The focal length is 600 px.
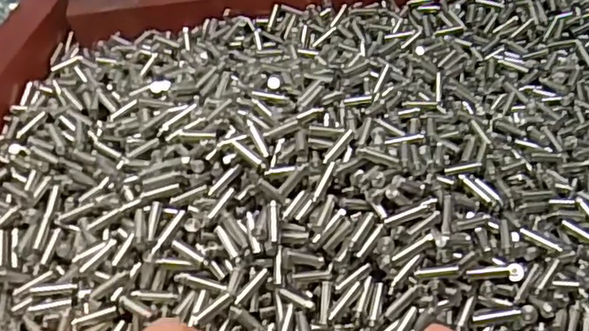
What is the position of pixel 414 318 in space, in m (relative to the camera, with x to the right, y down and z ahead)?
(0.053, 0.068, 0.264)

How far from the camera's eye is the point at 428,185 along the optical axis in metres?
0.282

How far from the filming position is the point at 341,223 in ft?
0.917

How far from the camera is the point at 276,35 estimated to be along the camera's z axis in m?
0.417

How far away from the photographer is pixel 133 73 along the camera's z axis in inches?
14.88

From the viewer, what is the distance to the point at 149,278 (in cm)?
29.6

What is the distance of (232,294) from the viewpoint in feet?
0.930

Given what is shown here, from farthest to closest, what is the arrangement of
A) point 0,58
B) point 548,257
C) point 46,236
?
1. point 0,58
2. point 46,236
3. point 548,257

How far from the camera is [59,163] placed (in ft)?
1.137

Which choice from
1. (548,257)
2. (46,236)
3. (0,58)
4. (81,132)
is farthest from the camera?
(0,58)

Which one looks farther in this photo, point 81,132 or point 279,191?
point 81,132

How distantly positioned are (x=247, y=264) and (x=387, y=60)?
0.537 ft

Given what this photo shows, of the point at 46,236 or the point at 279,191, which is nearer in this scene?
the point at 279,191

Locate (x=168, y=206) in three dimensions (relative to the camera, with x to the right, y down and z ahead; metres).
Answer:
(-0.062, 0.020, 0.304)

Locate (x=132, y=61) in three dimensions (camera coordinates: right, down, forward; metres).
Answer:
(-0.102, -0.066, 0.386)

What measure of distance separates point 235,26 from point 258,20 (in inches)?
0.68

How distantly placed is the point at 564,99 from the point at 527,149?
54 mm

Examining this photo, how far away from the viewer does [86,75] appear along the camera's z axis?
0.387 m

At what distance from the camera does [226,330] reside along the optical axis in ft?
0.952

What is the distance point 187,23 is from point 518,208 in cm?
26.0

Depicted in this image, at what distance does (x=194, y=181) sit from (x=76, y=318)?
0.084 m

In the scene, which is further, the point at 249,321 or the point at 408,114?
the point at 408,114

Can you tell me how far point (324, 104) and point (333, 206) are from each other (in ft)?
0.200
